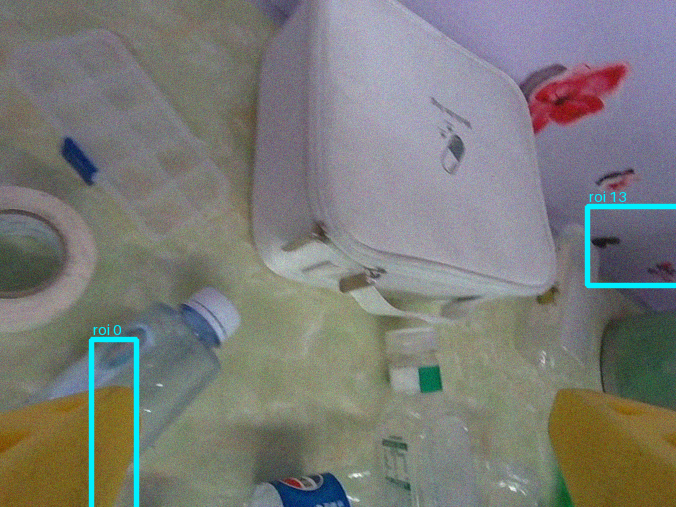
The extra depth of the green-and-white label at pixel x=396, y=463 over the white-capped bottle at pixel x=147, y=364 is 8.1 cm.
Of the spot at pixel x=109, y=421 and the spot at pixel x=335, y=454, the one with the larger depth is the spot at pixel x=335, y=454.
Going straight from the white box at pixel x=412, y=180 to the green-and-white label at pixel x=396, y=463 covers 20.0 cm.
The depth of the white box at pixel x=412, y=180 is 28.3 cm.
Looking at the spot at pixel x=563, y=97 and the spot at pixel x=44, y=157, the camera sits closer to the spot at pixel x=44, y=157.
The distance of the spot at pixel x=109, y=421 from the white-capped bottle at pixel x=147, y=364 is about 14.2 cm.
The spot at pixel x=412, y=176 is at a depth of 28.4 cm.
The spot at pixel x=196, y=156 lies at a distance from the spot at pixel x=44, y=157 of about 8.7 cm.
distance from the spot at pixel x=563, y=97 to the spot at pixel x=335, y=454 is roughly 40.6 cm
